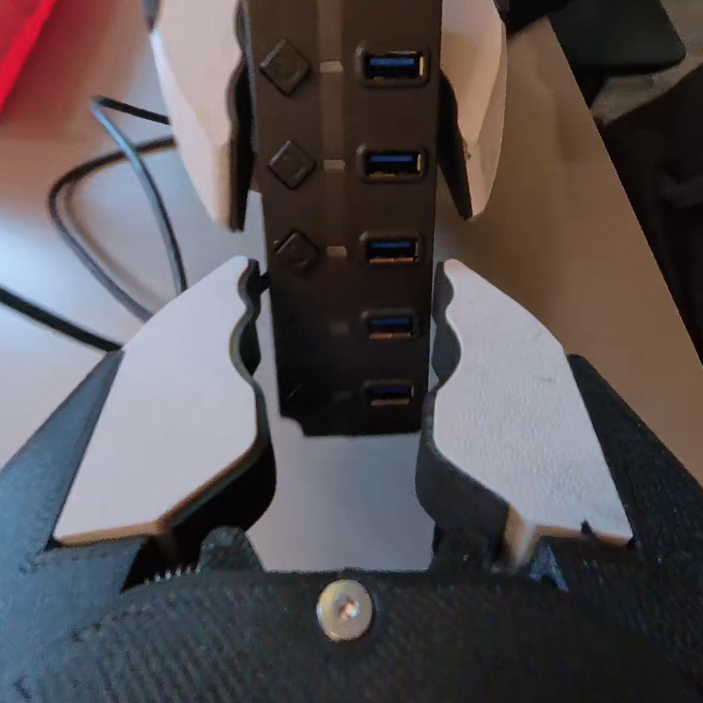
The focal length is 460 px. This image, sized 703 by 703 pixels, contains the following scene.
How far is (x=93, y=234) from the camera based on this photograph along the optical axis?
0.23m

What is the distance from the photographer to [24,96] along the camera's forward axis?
0.25m

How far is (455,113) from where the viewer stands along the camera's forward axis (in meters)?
0.12

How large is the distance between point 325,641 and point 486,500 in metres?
0.03

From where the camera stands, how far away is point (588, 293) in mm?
226

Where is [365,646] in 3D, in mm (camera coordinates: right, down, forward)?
(1, 30, 51)

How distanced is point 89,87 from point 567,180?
283mm

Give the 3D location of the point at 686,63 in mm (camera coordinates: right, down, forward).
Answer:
(827, -715, 1057)

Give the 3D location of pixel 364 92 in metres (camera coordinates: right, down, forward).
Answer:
(0.003, -0.062, 0.102)

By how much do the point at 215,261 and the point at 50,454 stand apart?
0.17 metres

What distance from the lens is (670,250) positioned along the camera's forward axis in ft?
0.76

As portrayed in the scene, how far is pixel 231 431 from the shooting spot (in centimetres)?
7.7

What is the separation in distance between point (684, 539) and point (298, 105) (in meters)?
0.11

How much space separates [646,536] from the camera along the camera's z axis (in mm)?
65

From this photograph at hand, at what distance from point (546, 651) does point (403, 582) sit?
0.61 inches

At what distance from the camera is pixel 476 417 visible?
0.262 ft

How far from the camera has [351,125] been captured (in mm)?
105

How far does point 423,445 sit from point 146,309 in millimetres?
183
